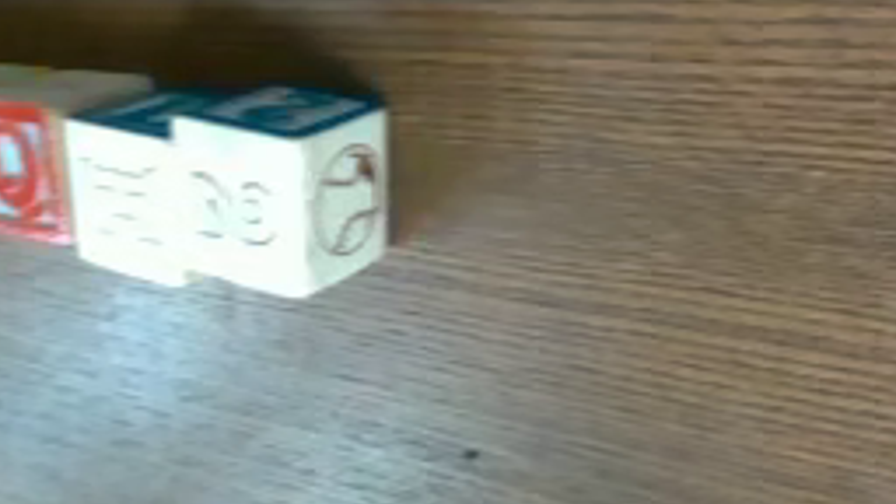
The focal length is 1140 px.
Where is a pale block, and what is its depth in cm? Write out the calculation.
Position in the image: (281, 152)
Opposite edges: (189, 196), (385, 188)
Size in pixels = sqrt((385 - 189)^2 + (196 - 188)^2) = 196 px
True size: about 3.7 cm
Depth = focal length * true size / size in pixels = 1140 * 3.7 / 196 = 21.5 cm
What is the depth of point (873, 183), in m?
0.175
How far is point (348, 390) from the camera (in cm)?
24.9
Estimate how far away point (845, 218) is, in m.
0.179
